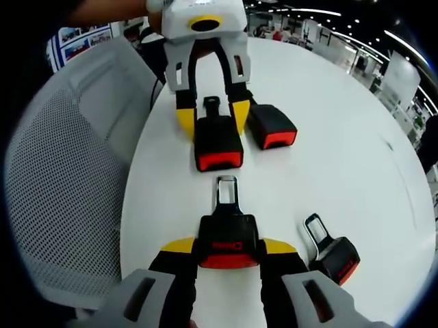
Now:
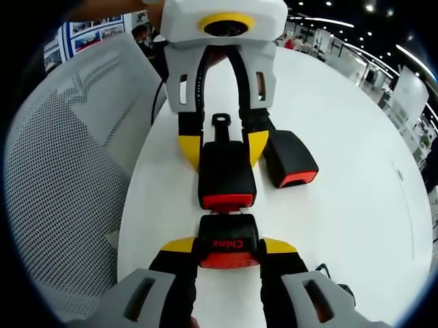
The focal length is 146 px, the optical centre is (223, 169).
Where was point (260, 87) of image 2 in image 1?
[238, 66]
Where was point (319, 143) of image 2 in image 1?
[301, 115]
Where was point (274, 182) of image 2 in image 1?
[259, 144]
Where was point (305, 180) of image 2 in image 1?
[287, 141]
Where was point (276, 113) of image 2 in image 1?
[260, 94]
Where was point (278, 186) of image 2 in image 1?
[262, 147]
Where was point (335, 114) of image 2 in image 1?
[317, 93]
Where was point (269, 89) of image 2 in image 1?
[246, 67]
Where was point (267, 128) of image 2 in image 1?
[248, 98]
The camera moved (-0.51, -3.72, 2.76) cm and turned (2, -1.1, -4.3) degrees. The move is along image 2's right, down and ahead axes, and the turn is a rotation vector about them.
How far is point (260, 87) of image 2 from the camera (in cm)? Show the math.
In image 1: (238, 66)
Lens distortion: too large to triangulate
Depth by eye ≈ 12.1 cm
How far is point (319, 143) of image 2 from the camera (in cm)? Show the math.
In image 1: (301, 115)
Lens distortion: too large to triangulate
Depth by eye ≈ 20.3 cm
